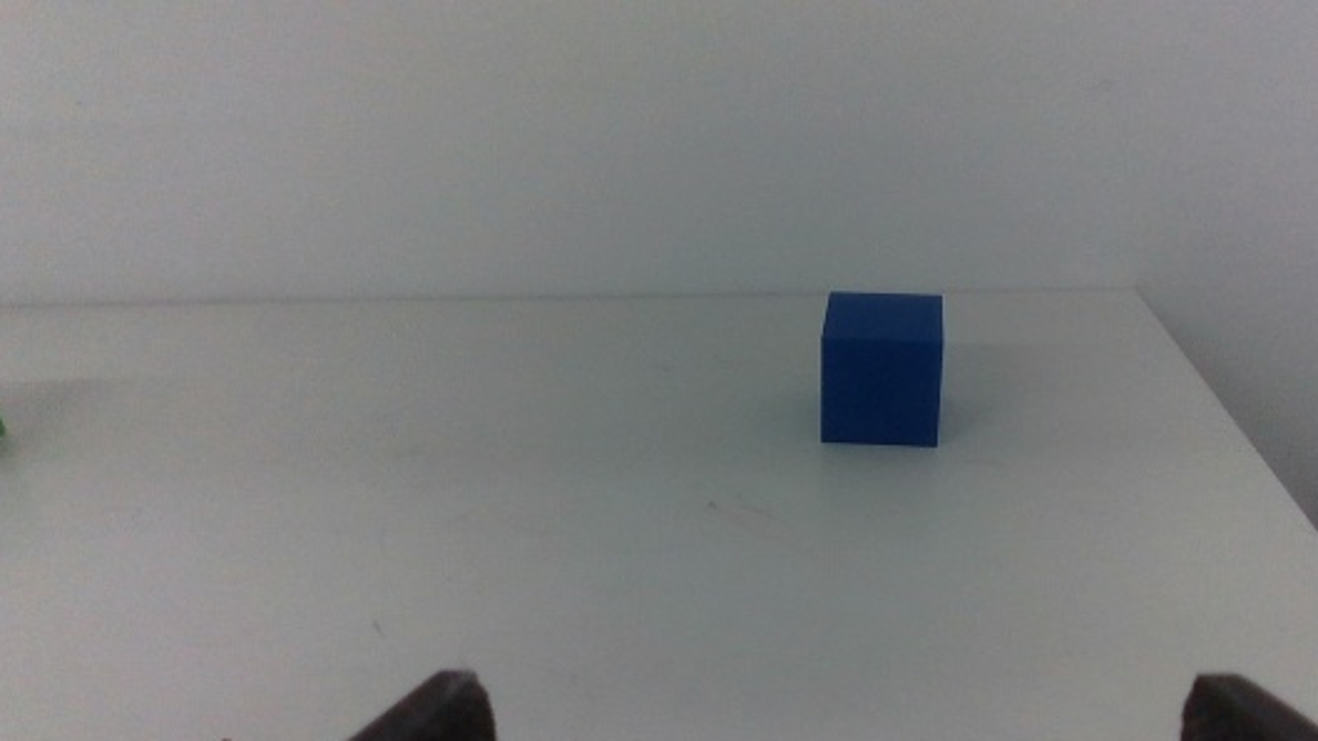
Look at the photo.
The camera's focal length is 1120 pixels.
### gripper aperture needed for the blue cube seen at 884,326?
0.049 m

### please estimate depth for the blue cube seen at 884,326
0.471 m

